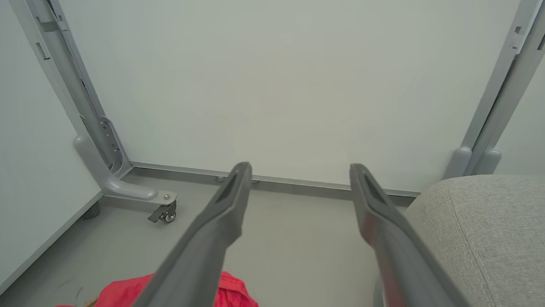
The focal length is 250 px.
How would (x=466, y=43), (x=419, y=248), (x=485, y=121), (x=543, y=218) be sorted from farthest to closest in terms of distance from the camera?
1. (x=485, y=121)
2. (x=466, y=43)
3. (x=543, y=218)
4. (x=419, y=248)

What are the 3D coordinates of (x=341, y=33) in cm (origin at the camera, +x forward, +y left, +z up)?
(47.6, -13.6, 23.7)

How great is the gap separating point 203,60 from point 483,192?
0.573 meters

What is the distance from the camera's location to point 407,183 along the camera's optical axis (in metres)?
0.641

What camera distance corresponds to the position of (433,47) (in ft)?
1.480

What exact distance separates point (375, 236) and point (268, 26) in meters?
0.509

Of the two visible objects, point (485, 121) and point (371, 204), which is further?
point (485, 121)

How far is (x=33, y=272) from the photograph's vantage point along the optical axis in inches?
24.26

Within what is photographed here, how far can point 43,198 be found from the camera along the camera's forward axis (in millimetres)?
568

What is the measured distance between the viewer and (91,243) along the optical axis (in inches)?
26.63

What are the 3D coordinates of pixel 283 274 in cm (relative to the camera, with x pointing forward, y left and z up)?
(57.1, -2.5, -27.9)

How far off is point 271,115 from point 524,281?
0.519m

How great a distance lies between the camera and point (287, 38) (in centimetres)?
50.5

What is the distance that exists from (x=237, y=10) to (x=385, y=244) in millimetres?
536

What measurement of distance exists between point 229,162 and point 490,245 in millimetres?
615

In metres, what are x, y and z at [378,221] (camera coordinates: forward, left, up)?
(0.078, -0.034, -0.022)

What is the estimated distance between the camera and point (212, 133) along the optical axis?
689 millimetres

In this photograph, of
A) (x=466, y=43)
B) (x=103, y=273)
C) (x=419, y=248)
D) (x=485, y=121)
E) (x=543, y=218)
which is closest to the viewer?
(x=419, y=248)

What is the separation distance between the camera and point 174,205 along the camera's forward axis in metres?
0.704

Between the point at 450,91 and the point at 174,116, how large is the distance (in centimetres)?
66.7

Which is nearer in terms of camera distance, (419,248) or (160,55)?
(419,248)

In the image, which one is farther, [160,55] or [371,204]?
[160,55]

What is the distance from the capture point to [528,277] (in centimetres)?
19.8
